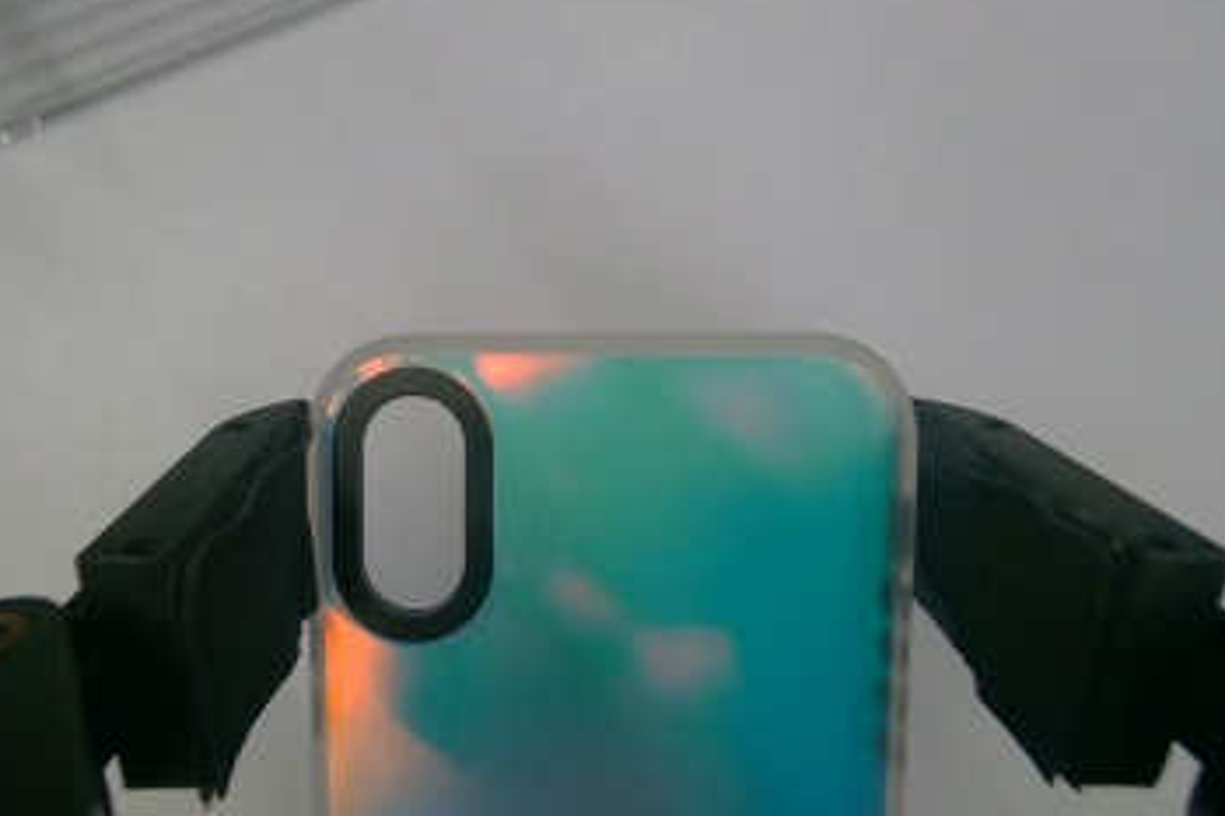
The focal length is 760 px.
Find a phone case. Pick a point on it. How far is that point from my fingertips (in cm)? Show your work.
Where the fingertips would meet: at (594, 439), depth ~ 11.2 cm
Phone case: at (645, 667), depth ~ 8.8 cm
Ahead = object depth - fingertip depth = 8.8 - 11.2 = -2.4 cm
Right of the fingertips ~ 0.4 cm
Down from the fingertips ~ 2.5 cm
Distance = sqrt(ahead**2 + right**2 + down**2) = sqrt((-2.4)**2 + 0.4**2 + 2.5**2) = 3.5 cm
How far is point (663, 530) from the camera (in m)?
0.087
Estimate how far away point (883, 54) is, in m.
0.208
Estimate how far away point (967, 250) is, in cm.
18.6
